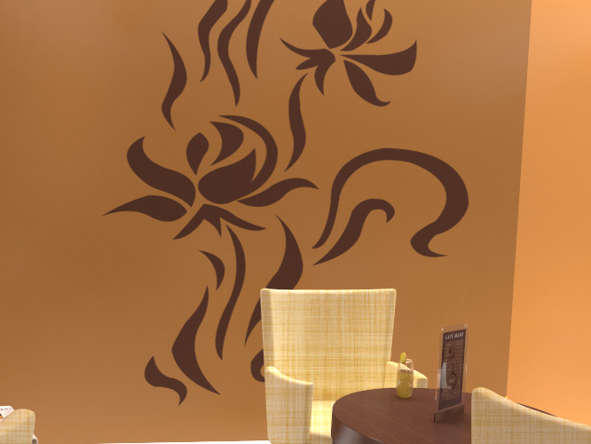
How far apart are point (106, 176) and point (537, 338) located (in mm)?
2691

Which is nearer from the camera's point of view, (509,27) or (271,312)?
(271,312)

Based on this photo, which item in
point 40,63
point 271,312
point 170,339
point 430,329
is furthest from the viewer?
point 430,329

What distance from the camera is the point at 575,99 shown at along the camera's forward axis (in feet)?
15.7

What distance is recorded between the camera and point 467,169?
15.1 ft

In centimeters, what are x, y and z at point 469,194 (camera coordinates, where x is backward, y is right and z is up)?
(-460, 100, 16)

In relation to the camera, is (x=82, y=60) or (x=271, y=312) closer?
(x=271, y=312)

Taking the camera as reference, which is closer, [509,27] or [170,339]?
[170,339]

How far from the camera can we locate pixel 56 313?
394 cm

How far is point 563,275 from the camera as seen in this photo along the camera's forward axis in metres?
4.82

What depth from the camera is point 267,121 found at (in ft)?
13.8

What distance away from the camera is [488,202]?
4640mm

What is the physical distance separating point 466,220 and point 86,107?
2227mm

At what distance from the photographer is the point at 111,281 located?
402 cm

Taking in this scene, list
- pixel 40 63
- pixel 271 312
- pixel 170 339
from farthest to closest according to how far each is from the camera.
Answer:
1. pixel 170 339
2. pixel 40 63
3. pixel 271 312

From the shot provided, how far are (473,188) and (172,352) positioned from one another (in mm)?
1946

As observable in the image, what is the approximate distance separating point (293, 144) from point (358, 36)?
71 cm

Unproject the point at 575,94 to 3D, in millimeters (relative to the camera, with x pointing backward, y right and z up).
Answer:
(-4775, 1663, 760)

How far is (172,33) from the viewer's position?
403 centimetres

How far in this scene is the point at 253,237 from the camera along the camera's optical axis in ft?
13.9

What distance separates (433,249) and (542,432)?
2.74 metres

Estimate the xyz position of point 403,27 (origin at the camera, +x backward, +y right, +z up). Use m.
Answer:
(-4.42, 0.60, 1.09)

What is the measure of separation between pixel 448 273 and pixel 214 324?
1.39 m
